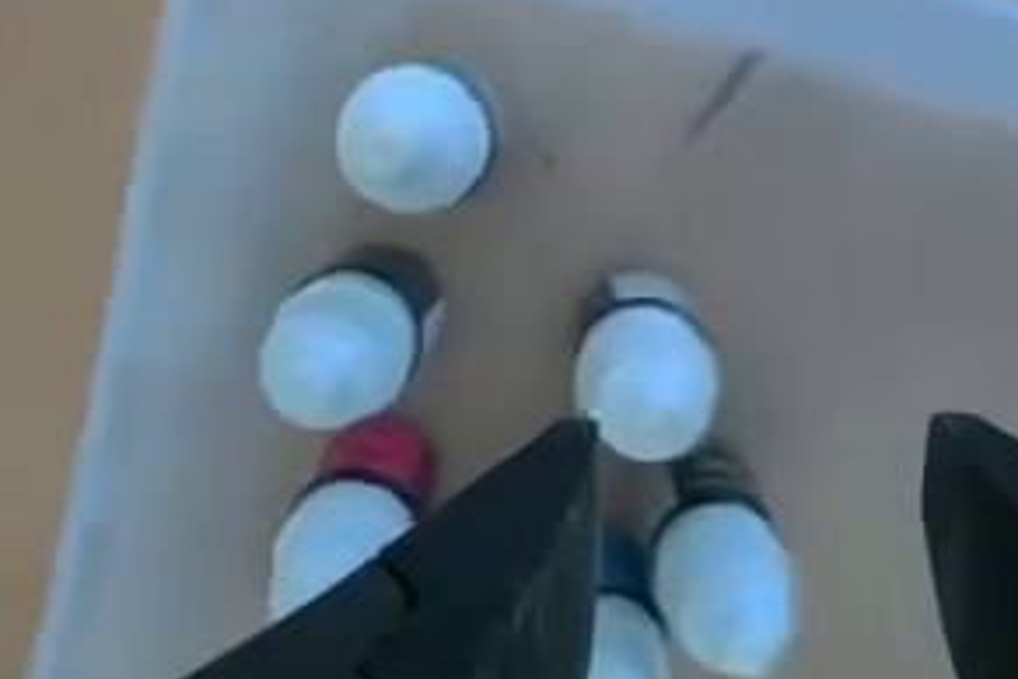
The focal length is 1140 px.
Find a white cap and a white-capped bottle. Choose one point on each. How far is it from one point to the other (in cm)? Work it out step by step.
White cap: pixel (418, 120), depth ≈ 12.9 cm
White-capped bottle: pixel (652, 379), depth ≈ 13.3 cm
Difference across the image ≈ 4.0 cm
Depth difference = 13.3 − 12.9 = 0.4 cm
Straight-line distance = √(difference across the image² + depth difference²) = √(4.0² + 0.4²) = 4.0 cm
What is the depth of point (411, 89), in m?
0.13
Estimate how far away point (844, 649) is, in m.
0.19
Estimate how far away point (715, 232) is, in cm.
17.3
